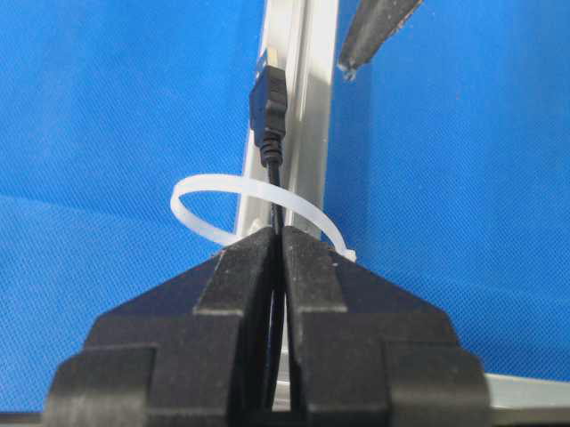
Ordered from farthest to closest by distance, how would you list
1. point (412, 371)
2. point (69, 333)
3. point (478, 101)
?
point (478, 101) > point (69, 333) > point (412, 371)

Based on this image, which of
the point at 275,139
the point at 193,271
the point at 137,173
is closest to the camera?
the point at 193,271

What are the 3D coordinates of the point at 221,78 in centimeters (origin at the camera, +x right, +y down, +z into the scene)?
(-2.7, -6.4, 25.7)

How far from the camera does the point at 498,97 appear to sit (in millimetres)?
271

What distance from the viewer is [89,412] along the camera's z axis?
0.07 meters

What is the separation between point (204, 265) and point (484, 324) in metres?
0.15

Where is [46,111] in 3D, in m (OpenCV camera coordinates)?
(-0.098, -0.046, 0.242)

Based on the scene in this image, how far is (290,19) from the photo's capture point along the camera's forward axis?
24.0cm

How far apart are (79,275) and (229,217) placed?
6.1 centimetres

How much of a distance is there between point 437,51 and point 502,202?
81mm

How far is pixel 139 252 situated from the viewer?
223 millimetres

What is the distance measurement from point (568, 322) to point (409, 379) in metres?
0.18

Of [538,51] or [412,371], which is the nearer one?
[412,371]

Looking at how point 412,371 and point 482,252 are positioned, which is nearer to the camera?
point 412,371

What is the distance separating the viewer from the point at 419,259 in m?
0.24

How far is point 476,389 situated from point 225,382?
0.03 m

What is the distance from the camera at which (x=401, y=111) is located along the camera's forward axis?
0.26 m

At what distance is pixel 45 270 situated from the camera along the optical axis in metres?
0.22

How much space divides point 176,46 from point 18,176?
89 millimetres

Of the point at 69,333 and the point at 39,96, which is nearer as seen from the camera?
the point at 69,333

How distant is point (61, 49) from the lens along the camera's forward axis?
254 mm

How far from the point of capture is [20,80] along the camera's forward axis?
0.806ft

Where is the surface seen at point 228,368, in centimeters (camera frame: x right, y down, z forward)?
(-0.7, 1.9, 7.6)
